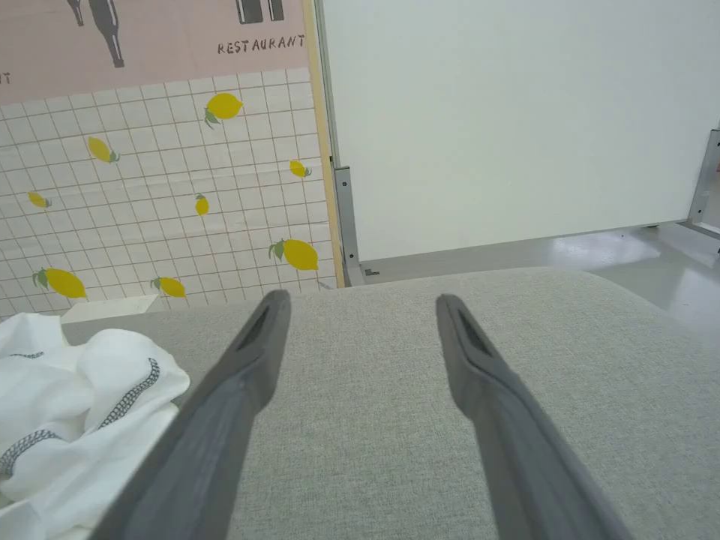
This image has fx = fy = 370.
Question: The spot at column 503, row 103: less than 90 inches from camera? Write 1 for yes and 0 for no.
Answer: 1

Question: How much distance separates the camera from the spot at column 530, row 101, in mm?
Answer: 979

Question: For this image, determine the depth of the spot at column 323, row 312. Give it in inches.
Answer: 14.9

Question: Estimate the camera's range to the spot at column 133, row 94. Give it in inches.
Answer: 28.5

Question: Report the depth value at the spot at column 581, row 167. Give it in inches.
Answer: 42.4

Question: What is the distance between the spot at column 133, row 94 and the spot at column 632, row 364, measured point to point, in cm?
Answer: 91.1

